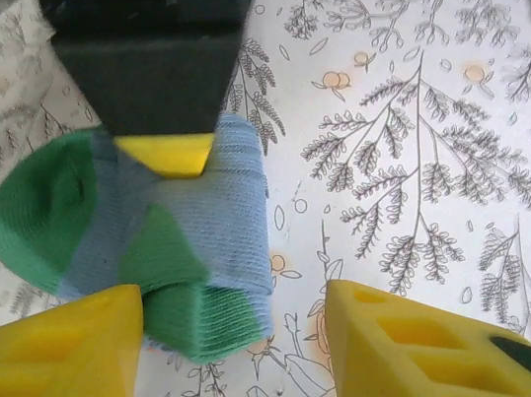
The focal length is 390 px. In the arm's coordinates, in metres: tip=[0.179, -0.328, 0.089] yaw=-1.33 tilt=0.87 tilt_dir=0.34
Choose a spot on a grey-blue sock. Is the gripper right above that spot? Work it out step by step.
Grey-blue sock: pixel (152, 239)
Where the gripper would land: (240, 306)
Gap right in the image: about -0.029 m
Gap up in the image: about 0.021 m
Image right, in the arm's axes = (cos(yaw), sin(yaw)) = (cos(-1.33), sin(-1.33)) = (0.238, -0.971)
Image up, in the arm's axes = (-sin(yaw), cos(yaw)) = (0.971, 0.238)
Move = gap right * image right + gap up * image up = -0.029 * (0.238, -0.971) + 0.021 * (0.971, 0.238) = (0.013, 0.033) m
Target = tip + move = (0.179, -0.328) + (0.013, 0.033) = (0.192, -0.295) m
Length of the move = sqrt(0.013^2 + 0.033^2) = 0.035 m
Lined up (within 0.02 m)? 0.035 >= 0.02, so no
